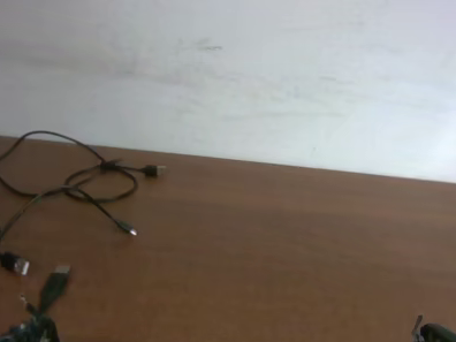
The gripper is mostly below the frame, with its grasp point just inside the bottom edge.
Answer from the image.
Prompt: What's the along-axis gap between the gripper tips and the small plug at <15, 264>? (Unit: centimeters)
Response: About 21.5 centimeters, forward only.

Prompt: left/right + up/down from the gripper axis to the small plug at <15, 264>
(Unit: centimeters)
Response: Move 21.2 centimeters to the left and 12.6 centimeters down.

